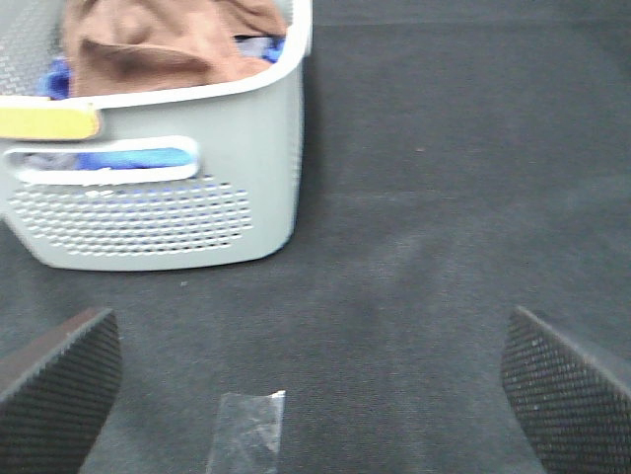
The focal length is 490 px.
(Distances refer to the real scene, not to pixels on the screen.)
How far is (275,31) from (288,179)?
0.272 metres

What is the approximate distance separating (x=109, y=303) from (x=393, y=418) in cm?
24.6

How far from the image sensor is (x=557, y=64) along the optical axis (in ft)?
2.062

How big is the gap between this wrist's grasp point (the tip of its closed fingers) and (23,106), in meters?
0.243

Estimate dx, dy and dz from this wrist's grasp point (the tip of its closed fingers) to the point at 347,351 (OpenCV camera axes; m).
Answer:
(0.027, 0.074, 0.261)

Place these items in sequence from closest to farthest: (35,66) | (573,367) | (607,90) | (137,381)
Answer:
(573,367) → (137,381) → (35,66) → (607,90)

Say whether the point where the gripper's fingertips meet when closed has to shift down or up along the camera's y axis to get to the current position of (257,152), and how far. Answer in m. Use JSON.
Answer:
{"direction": "up", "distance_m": 0.075}

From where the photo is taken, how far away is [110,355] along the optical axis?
4.48 inches

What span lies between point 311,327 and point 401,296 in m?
0.082

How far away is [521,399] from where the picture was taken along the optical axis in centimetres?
11.4

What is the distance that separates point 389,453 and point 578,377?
0.899 feet

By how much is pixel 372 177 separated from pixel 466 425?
0.819 feet

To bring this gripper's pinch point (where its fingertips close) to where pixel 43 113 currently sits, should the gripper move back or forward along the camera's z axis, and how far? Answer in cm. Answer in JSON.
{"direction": "forward", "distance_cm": 15.6}

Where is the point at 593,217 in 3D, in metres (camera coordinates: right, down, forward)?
(0.265, 0.002, 0.465)

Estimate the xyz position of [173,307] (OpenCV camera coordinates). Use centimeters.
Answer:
(-11.7, 7.7, 40.8)

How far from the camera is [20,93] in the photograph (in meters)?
0.449

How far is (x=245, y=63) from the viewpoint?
0.532 meters

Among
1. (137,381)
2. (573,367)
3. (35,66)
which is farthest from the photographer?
(35,66)

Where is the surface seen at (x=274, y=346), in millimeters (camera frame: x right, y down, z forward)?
(-31, 103, 385)

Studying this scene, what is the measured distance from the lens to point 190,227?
379 mm

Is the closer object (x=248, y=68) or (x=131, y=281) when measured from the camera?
(x=131, y=281)

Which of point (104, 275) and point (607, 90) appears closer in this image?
point (104, 275)

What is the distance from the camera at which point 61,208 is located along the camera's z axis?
35.5 cm

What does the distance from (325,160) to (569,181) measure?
24.8cm

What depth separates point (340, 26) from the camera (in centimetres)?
69.8

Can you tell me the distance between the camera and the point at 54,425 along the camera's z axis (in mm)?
92
